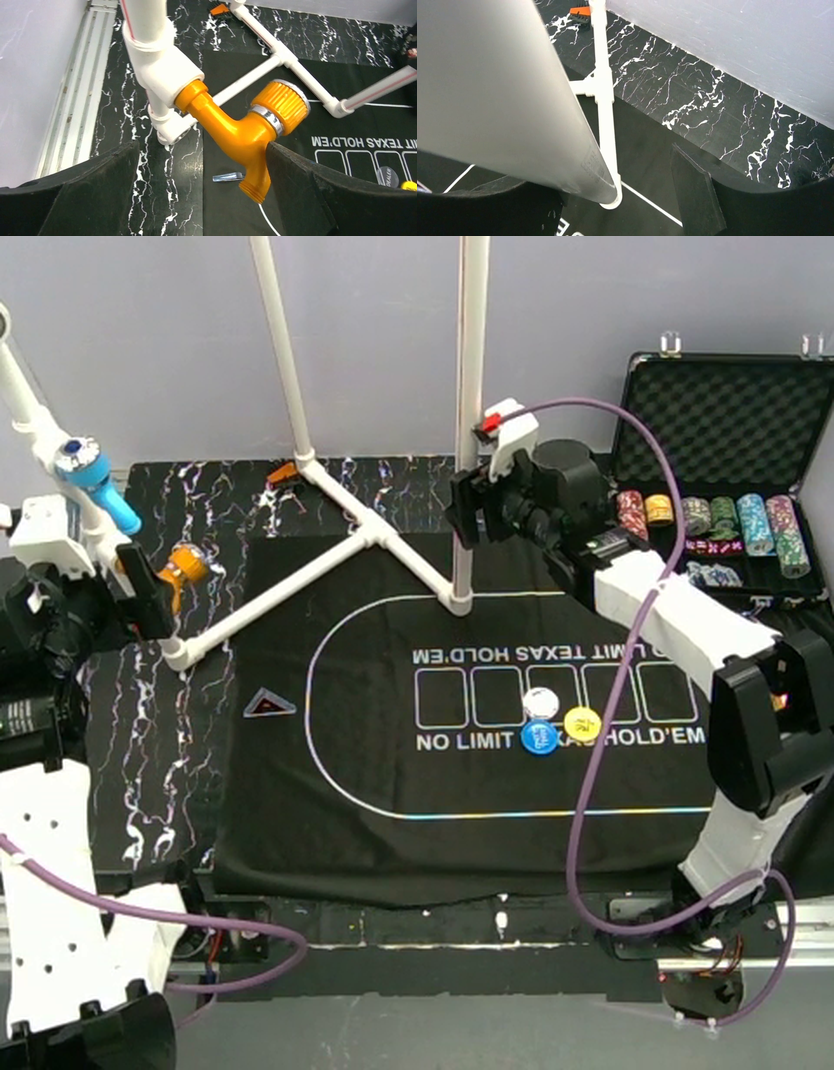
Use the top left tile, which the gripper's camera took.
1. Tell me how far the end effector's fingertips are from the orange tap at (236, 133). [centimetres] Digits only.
2.7
